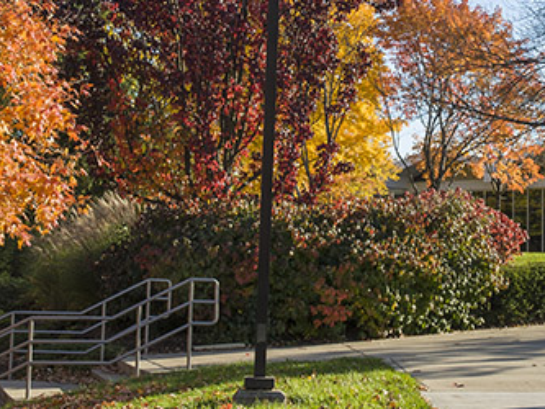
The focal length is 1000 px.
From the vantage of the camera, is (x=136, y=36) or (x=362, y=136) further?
(x=362, y=136)

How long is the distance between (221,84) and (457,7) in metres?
10.9

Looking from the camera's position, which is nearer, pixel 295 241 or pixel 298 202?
pixel 295 241

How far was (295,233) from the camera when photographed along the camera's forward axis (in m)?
12.2

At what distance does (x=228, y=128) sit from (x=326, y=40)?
1.99m

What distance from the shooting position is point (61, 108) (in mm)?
9190

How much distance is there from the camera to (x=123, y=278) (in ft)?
41.4

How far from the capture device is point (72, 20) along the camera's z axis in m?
15.4

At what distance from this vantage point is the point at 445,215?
13518 millimetres

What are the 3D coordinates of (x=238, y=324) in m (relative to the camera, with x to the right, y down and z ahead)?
(-0.41, 1.45, 12.15)

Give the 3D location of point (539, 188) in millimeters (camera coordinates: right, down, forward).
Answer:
(9489, -554, 35060)

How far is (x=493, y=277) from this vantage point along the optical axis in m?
13.5

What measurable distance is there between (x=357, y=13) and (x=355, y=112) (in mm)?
3426

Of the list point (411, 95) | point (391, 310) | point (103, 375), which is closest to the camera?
point (103, 375)

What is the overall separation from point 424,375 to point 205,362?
2.53m

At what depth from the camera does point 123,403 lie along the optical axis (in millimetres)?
8268

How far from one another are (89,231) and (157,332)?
2.39 meters

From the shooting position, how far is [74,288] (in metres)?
13.6

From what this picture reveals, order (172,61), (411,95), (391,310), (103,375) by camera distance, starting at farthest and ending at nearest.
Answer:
1. (411,95)
2. (172,61)
3. (391,310)
4. (103,375)

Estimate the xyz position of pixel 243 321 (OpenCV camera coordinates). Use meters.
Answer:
(-0.35, 1.41, 12.19)

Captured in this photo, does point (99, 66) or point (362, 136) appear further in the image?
point (362, 136)

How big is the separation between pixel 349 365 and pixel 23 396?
312 centimetres

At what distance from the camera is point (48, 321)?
1375cm
